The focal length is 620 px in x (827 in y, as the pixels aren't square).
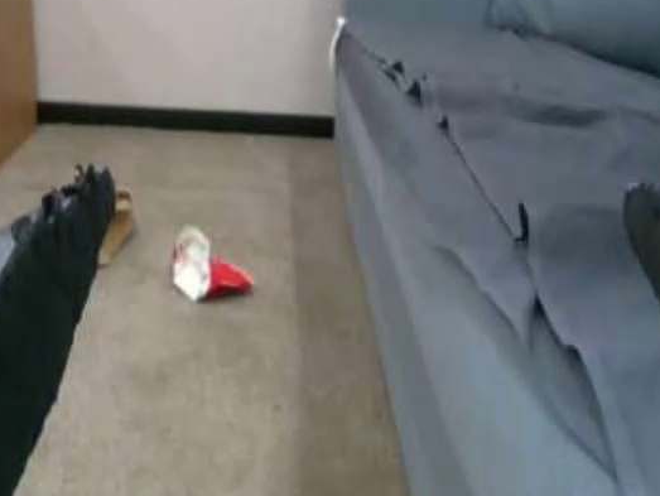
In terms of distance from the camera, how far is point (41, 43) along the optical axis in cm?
161.1

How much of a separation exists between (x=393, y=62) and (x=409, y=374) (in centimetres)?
44.0

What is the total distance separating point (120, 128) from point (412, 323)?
4.377 ft

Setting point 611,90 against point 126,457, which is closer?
point 126,457

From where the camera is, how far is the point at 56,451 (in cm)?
75.1

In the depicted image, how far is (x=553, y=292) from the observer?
39.9 cm

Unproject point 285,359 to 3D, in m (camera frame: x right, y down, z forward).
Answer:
(-0.067, 0.124, 0.943)

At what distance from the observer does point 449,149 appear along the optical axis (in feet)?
2.099

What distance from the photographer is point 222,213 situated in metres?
1.314

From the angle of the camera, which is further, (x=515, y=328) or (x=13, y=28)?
(x=13, y=28)

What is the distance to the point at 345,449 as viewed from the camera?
808 millimetres

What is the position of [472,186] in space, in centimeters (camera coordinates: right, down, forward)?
(13.0, -4.3, 56.3)

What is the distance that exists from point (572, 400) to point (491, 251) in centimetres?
13.4

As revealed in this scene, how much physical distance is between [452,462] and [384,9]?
1.214 metres

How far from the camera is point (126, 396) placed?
84.0 cm

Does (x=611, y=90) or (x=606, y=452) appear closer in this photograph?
(x=606, y=452)

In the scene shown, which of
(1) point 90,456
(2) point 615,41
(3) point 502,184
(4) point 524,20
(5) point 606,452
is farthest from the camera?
(4) point 524,20

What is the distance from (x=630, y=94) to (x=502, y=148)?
343 millimetres

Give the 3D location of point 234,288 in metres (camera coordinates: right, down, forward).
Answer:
(-0.167, 0.051, 1.077)

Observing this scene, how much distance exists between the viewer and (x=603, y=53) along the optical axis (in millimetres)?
1161

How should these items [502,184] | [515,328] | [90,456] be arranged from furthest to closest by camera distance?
[90,456]
[502,184]
[515,328]

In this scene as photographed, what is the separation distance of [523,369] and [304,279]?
774mm

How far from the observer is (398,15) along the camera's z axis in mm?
1522
